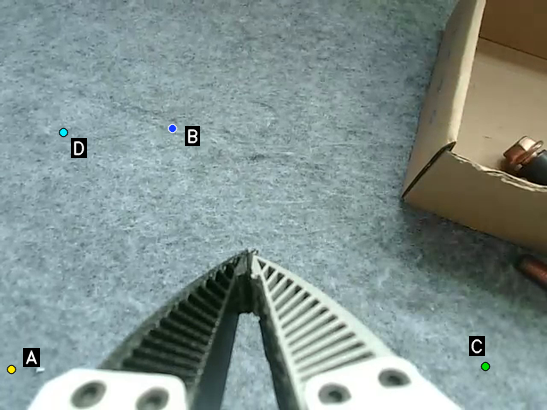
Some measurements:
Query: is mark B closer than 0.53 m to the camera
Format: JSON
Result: {"value": true}
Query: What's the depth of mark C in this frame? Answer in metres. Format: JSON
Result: {"value_m": 0.17}
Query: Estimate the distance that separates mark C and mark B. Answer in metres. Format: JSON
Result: {"value_m": 0.19}
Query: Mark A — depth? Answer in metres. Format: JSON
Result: {"value_m": 0.15}
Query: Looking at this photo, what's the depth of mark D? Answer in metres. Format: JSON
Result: {"value_m": 0.21}
